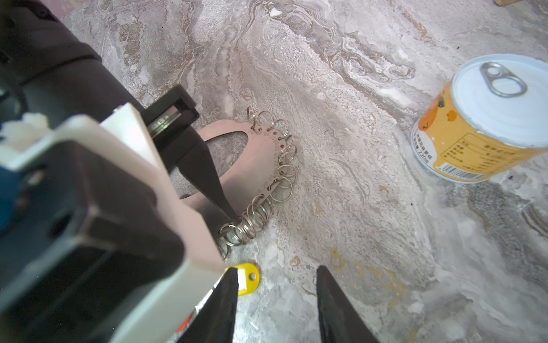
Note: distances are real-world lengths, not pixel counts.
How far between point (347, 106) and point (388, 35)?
12.4cm

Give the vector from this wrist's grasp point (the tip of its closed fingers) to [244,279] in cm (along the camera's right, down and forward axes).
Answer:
(-2.5, 3.7, 6.6)

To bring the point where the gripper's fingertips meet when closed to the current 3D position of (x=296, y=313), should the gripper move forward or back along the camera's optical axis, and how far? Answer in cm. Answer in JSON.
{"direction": "forward", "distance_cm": 5.6}

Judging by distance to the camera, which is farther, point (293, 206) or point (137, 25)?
point (137, 25)

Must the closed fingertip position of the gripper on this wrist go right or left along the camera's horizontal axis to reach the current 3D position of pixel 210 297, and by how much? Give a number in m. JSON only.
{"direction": "left", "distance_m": 0.023}

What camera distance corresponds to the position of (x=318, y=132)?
8.28 inches

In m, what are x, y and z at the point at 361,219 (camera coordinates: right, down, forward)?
(0.076, 0.044, 0.170)

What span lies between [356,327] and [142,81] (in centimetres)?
35.4

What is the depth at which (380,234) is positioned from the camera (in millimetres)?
164

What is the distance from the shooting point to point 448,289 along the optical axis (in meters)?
0.14

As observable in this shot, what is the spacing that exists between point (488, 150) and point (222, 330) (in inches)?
7.41

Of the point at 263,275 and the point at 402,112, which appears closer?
the point at 263,275

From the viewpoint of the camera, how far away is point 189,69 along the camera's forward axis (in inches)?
11.00

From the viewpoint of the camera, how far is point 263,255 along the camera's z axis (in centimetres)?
16.9

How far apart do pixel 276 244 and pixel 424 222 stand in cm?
12.7

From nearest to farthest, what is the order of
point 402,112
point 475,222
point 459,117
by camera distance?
point 459,117, point 475,222, point 402,112

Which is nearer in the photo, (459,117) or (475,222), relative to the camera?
(459,117)

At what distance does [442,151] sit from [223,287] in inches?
7.32

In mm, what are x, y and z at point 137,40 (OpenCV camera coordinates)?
(-233, -199, 325)

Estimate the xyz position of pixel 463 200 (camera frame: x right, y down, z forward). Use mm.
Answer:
(162, 28, 165)

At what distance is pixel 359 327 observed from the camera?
0.06 metres

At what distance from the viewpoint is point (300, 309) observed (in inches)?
5.93

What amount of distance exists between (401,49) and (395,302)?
0.26 meters

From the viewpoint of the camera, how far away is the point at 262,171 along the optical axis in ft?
0.66

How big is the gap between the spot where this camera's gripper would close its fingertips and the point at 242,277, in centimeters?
8.0

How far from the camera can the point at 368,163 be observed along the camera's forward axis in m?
0.19

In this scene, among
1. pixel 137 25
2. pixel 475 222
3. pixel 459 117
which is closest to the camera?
pixel 459 117
